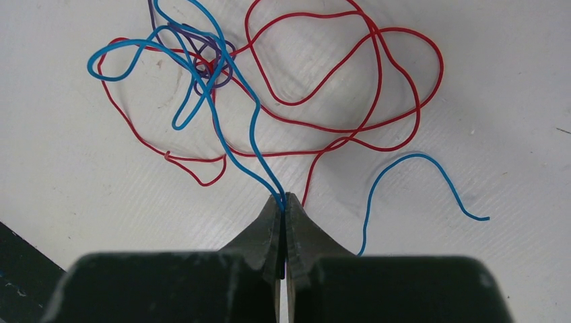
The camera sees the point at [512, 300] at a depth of 19 cm.
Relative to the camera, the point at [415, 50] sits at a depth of 16 cm.
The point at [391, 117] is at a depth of 17 cm.
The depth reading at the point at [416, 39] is 16 cm.
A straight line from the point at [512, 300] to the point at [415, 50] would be 18 cm long.
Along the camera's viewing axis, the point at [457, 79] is 16 cm out.
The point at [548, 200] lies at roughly 17 cm from the camera.
